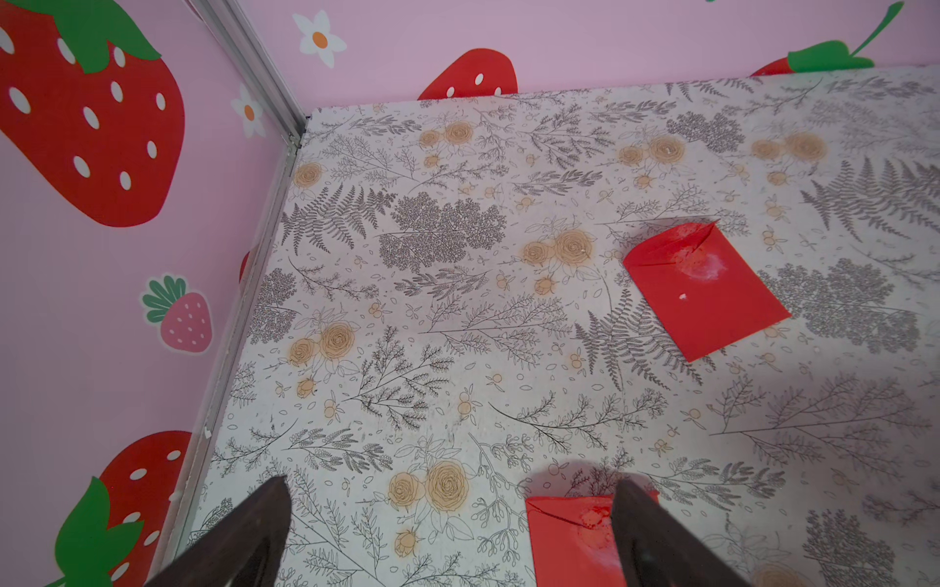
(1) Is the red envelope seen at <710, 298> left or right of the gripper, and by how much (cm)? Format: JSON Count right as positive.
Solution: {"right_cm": 23.9}
